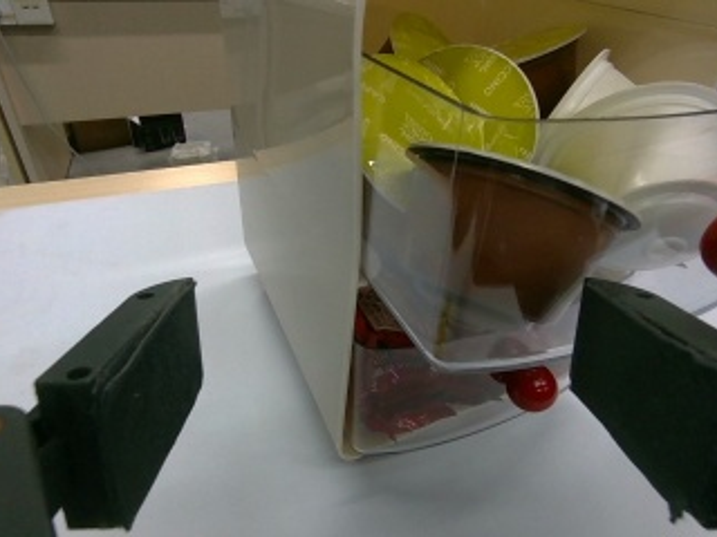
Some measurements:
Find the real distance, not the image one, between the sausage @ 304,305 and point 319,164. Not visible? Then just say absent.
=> absent
is there a smaller red knob here
=> yes
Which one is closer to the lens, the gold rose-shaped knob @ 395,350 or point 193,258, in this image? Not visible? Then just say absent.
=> absent
